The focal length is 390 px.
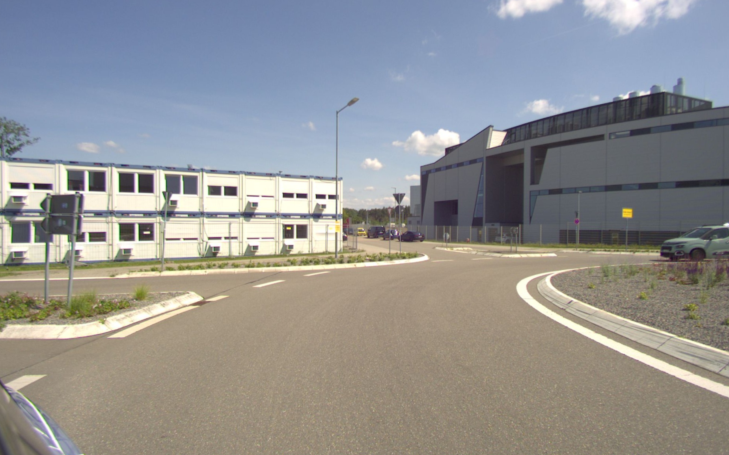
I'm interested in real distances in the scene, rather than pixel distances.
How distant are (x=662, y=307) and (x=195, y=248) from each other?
23.9 meters

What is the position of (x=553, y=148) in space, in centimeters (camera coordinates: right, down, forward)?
(2511, -1028, 5293)

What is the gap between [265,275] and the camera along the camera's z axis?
14.0 metres

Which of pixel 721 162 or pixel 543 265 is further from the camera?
pixel 721 162

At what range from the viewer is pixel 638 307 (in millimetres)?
6225

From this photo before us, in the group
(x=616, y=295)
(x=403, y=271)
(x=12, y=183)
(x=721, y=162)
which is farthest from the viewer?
(x=721, y=162)

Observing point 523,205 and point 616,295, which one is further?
point 523,205

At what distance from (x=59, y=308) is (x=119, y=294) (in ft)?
7.11

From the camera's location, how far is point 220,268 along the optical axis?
639 inches

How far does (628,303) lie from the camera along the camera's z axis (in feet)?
21.1

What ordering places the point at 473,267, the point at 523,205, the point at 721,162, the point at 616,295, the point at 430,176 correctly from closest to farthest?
1. the point at 616,295
2. the point at 473,267
3. the point at 721,162
4. the point at 523,205
5. the point at 430,176

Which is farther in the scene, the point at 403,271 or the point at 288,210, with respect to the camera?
the point at 288,210

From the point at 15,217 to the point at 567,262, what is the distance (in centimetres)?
2822

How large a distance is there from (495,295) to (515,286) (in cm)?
182

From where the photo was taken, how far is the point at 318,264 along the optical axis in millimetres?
17724

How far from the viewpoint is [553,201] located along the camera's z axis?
52876 millimetres

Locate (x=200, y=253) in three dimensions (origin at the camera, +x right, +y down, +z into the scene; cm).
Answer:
(-1036, 161, 2466)

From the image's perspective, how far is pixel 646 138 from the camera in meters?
45.0

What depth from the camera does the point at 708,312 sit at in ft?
18.5

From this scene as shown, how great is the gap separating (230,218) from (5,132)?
82838 mm

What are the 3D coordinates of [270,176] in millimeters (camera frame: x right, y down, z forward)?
(-6422, -3369, 26770)

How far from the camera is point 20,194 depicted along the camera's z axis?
2044cm

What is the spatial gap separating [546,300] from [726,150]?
47541 millimetres
